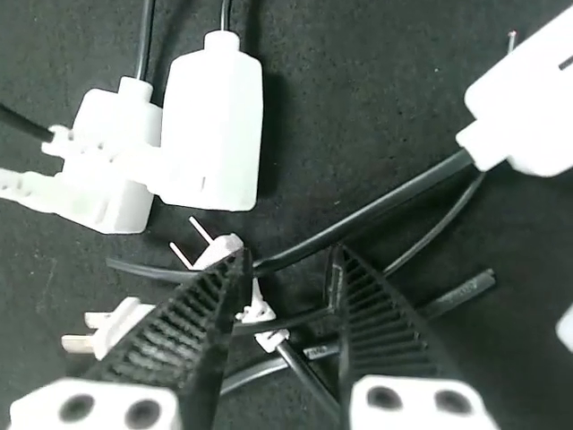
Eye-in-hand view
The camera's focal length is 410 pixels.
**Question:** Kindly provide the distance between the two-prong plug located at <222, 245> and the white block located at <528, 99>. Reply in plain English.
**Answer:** The real-world distance between the two-prong plug located at <222, 245> and the white block located at <528, 99> is approximately 9.5 centimetres.

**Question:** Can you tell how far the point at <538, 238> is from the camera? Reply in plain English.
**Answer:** From the lens, the point at <538, 238> is about 11.1 centimetres away.

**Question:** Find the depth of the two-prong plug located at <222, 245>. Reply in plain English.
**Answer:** The z-distance from the camera to the two-prong plug located at <222, 245> is 13.7 centimetres.

